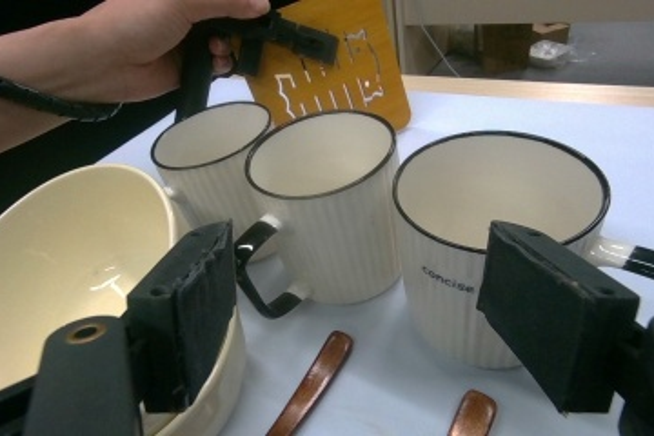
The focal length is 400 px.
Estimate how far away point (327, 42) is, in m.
0.338
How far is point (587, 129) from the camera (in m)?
0.342
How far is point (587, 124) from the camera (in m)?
0.347
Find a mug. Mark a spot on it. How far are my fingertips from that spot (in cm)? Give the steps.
Where the fingertips would meet: at (354, 241), depth ≈ 11.2 cm
Mug: at (322, 166), depth ≈ 26.8 cm
Forward = object depth - fingertip depth = 26.8 - 11.2 = 15.6 cm
Right of the fingertips ≈ -0.9 cm
Down from the fingertips ≈ -4.2 cm
Straight-line distance = √(forward² + right² + down²) = √(15.6² + (-0.9)² + (-4.2)²) = 16.2 cm
